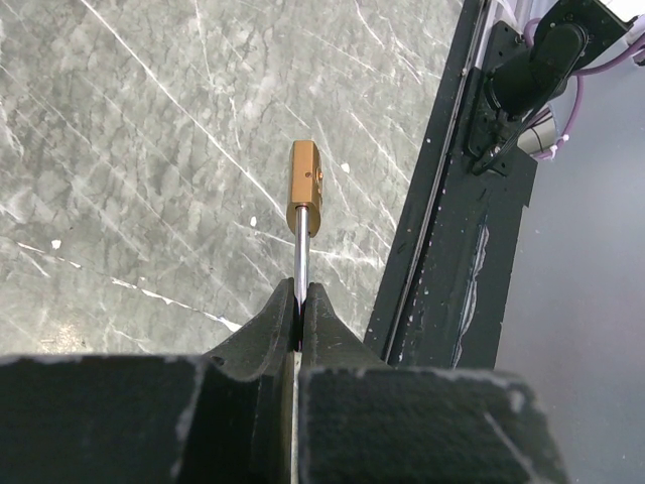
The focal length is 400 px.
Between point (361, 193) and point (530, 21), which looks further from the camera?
point (530, 21)

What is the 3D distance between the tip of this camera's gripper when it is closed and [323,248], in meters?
0.21

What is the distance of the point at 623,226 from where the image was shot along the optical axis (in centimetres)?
54.9

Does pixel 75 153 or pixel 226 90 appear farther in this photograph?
pixel 226 90

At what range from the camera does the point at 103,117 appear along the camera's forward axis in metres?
0.29

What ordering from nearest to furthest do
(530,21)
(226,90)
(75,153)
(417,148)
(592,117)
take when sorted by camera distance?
(75,153) → (226,90) → (417,148) → (530,21) → (592,117)

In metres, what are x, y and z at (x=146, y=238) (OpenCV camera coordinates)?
(-0.131, -0.005, 0.296)

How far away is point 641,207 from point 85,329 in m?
0.71

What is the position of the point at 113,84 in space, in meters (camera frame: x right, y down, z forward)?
(-0.160, -0.124, 0.302)

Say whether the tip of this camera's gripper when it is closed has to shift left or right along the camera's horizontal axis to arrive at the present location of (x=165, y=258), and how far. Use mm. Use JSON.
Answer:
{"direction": "left", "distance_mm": 112}

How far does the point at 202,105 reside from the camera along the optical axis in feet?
1.08

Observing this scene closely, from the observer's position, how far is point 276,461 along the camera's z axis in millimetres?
72

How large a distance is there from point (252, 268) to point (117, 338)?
11.1 centimetres

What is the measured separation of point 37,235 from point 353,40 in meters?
0.33

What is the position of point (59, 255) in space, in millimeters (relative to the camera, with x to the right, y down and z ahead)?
(-181, 8, 271)

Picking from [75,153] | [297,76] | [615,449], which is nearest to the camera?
[75,153]

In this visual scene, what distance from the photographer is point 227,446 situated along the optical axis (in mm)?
48

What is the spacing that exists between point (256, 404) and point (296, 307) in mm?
70

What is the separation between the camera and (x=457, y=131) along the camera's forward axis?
444mm

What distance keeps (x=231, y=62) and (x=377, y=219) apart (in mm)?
194

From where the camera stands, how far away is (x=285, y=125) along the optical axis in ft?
1.17

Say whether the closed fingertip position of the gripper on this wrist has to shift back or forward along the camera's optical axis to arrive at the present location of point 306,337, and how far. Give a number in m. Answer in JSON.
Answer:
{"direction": "back", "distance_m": 0.057}

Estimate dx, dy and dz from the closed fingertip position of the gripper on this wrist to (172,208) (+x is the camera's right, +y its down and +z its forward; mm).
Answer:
(-110, -46, 157)

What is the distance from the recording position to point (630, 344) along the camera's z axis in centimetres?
51.8

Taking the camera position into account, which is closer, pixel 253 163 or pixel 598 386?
pixel 253 163

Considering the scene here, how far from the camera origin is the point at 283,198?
0.35m

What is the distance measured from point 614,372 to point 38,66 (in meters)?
0.68
